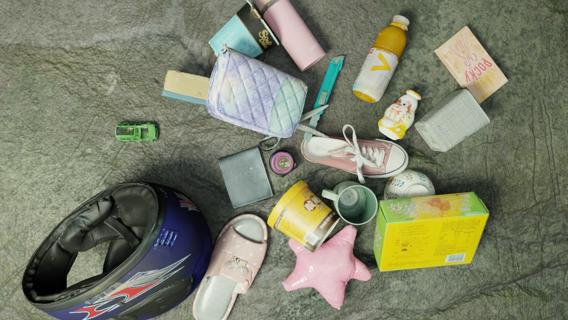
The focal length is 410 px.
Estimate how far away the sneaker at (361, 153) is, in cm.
88.3
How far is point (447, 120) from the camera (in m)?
0.844
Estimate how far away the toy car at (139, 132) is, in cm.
89.0
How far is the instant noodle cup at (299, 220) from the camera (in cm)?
85.5
